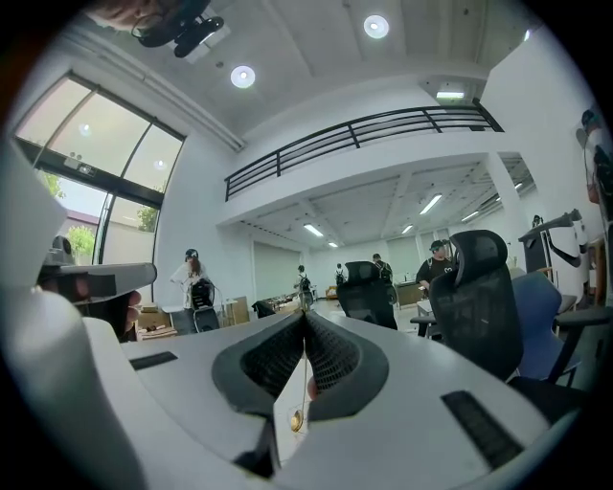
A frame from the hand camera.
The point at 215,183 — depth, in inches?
The depth is 114.5 inches.

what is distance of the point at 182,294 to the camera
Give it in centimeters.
About 186.9 centimeters from the camera.

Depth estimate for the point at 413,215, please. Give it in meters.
3.952 meters.

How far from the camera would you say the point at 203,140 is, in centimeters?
Its depth is about 260.5 centimeters.

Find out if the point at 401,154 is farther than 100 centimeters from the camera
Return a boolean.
True

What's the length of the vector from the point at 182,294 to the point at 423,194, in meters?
Just about 5.304 meters.

